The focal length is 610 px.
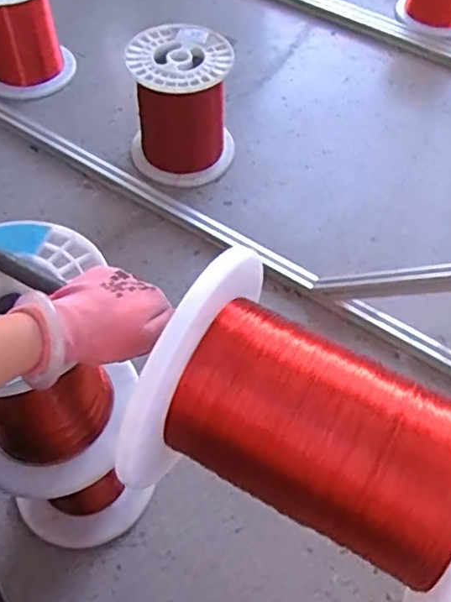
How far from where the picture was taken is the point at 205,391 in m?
0.431

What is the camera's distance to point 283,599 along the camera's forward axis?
820 mm

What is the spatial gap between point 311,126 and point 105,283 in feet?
3.062

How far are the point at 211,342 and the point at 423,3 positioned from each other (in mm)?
1419

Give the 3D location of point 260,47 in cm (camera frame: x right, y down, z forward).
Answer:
(8.8, -63.0, 145.7)

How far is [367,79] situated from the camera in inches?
55.43

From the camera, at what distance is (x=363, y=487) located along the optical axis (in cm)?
40.1

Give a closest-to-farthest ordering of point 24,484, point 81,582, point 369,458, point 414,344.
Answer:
1. point 369,458
2. point 24,484
3. point 81,582
4. point 414,344

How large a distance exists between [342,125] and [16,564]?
39.68 inches

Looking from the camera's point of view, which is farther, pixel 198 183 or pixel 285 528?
pixel 198 183

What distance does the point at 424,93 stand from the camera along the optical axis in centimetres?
140.2

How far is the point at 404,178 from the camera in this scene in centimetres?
123.6

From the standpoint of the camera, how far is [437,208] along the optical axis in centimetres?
118.2

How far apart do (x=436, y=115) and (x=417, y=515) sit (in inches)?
46.11

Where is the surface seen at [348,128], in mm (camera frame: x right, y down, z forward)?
(273, -383, 1308)

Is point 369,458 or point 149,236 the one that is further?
point 149,236

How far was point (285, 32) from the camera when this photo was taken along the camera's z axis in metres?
1.508

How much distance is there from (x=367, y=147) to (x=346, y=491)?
1.006 meters

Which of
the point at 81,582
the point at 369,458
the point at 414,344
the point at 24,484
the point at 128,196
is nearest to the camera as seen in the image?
the point at 369,458

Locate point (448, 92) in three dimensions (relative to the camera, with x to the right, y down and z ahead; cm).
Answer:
(53.6, -49.9, 140.2)

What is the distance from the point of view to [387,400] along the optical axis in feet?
1.369

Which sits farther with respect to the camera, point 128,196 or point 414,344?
point 128,196

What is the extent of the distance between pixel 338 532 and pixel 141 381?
16.7 centimetres
